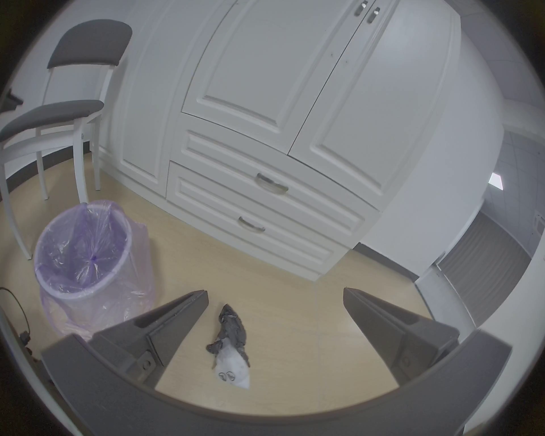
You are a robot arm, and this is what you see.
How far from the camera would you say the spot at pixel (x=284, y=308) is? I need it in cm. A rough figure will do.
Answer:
Roughly 51cm from the viewpoint.
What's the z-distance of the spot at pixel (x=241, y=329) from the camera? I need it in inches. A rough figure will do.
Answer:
Roughly 12in from the viewpoint.
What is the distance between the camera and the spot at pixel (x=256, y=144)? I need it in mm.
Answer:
The spot at pixel (x=256, y=144) sits about 416mm away.
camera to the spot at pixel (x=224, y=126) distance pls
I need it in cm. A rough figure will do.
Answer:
It's roughly 40cm from the lens.
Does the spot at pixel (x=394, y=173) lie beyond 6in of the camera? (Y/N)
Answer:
Y
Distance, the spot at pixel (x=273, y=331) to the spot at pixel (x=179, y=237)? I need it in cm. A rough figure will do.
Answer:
About 50cm.
